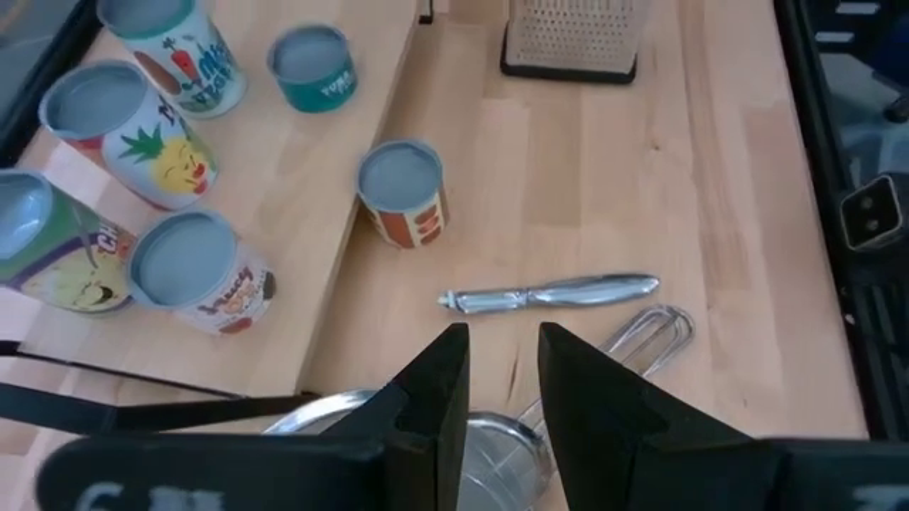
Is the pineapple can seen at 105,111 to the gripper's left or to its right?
Pretty sure it's left.
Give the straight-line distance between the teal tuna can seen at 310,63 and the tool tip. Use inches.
The gap is 13.2 in.
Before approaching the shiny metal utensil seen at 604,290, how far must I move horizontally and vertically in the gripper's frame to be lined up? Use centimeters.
You'd move 9.7 cm right and 8.2 cm down.
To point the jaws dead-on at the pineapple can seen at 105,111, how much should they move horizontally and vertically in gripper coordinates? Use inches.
The gripper should go 9.3 in left and 1.8 in up.
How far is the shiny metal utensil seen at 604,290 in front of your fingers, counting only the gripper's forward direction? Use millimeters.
Approx. 219 mm.
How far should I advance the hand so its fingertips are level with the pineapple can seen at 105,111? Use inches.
8.1 in.
